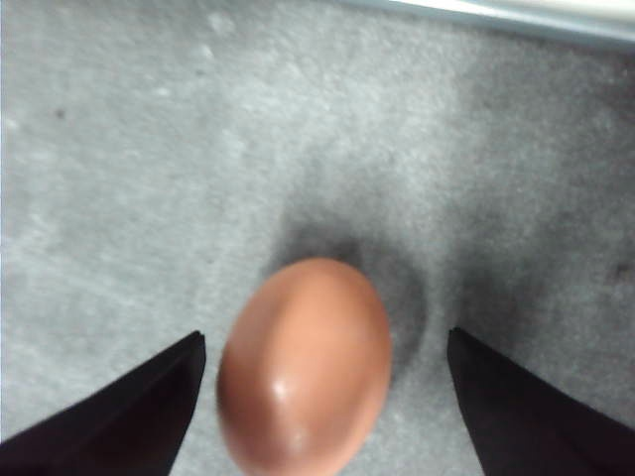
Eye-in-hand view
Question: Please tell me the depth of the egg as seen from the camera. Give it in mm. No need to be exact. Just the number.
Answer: 101

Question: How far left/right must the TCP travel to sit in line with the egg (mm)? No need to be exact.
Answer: left: 6

